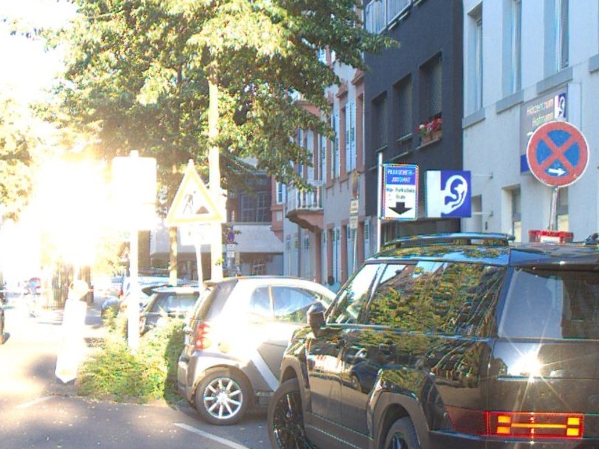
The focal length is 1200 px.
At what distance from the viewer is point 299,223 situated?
41895mm

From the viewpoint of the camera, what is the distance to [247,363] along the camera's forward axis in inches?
506

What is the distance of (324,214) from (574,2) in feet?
72.2

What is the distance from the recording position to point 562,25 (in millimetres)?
19352

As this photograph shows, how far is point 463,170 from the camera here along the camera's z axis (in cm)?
2182

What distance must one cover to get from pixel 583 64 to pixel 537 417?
12.6 m

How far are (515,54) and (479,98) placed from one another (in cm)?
222

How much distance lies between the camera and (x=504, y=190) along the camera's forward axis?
21397 mm

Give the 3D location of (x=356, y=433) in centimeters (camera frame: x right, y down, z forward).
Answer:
(38, 133, 802)

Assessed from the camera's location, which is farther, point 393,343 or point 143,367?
point 143,367

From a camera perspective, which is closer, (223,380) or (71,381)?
(223,380)

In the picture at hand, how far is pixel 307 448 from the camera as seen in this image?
9586 millimetres

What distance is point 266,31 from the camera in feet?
54.9

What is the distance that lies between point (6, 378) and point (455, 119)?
10.0m

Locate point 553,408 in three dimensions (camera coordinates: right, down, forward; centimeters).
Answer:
(127, 88, 610)

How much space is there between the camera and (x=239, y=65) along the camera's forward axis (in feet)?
59.3

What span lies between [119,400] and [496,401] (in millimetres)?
9997

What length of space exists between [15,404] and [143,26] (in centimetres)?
686

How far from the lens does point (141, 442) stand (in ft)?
36.6

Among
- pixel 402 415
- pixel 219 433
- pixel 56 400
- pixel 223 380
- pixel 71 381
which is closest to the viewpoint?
pixel 402 415

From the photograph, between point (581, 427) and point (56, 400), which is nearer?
point (581, 427)

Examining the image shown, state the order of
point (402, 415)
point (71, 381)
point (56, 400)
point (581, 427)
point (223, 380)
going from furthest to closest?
1. point (71, 381)
2. point (56, 400)
3. point (223, 380)
4. point (402, 415)
5. point (581, 427)

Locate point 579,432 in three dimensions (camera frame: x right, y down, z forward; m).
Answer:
(1.39, 0.99, 6.06)
